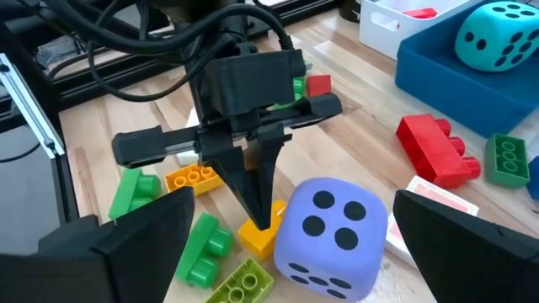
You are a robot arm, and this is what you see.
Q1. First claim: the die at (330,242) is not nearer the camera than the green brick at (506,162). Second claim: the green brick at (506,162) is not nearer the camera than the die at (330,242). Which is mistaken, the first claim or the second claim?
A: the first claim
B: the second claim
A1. A: the first claim

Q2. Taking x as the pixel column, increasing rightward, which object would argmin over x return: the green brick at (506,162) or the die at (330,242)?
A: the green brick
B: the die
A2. B: the die

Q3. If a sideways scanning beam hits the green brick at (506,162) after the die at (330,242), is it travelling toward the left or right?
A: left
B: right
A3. B: right

